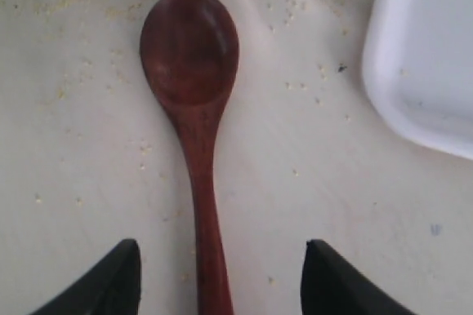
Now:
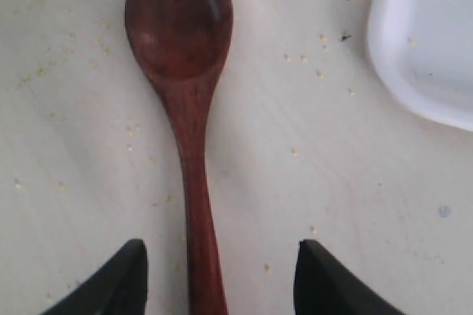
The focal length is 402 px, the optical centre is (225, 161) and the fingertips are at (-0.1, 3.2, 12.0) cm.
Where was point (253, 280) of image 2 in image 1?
[258, 292]
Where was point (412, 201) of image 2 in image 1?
[406, 220]
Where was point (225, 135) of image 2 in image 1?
[232, 157]
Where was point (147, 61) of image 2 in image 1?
[160, 89]
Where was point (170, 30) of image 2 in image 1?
[181, 61]
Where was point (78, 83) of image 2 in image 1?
[95, 107]
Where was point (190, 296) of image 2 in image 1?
[199, 306]
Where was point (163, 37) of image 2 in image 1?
[175, 67]
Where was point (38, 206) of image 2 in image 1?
[57, 218]
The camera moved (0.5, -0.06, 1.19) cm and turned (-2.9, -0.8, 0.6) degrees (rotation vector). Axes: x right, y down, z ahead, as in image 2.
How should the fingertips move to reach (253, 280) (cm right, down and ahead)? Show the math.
Match in image 1: (258, 292)
Lens distortion: small
Corrected for the turn = (258, 292) rotated by (2.9, 0.8, -0.6) degrees = (264, 270)
Shift in x = 264 - 253 = 11 px
Pixels from centre = 264 - 225 = 39 px
Depth = (focal length · move right - pixels from centre · move ahead) / shift = (402 · 0.5 - 39 · 1.19) / 11 = (201 - 46.41) / 11 = 154.59 / 11 = 14.1 cm
Right of the camera = (x - centre x) · depth / focal length = (253 - 225) · 14.1 / 402 = 1.0 cm
Down from the camera = (y - centre y) · depth / focal length = (280 - 161) · 14.1 / 402 = 4.2 cm
From the fingertips = (right, down, depth) - fingertips = (1.0, 4.2, 14.1) - (-0.1, 3.2, 12.0) = (1.1, 1.0, 2.1) cm
Between the fingers? no
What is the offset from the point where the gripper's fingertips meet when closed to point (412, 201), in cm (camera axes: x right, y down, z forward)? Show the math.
Match in image 1: (406, 220)
Lens distortion: small
Corrected for the turn = (406, 220) rotated by (2.9, 0.8, -0.6) degrees = (412, 198)
Shift in y = 198 - 201 = -3 px, too small to triangulate
Estimated depth ≈ 14.9 cm
Right of the camera = (x - centre x) · depth / focal length = (412 - 225) · 14.9 / 402 = 6.9 cm
Down from the camera = (y - centre y) · depth / focal length = (201 - 161) · 14.9 / 402 = 1.5 cm
From the fingertips = (right, down, depth) - fingertips = (6.9, 1.5, 14.9) - (-0.1, 3.2, 12.0) = (7.0, -1.7, 2.9) cm
Between the fingers? no
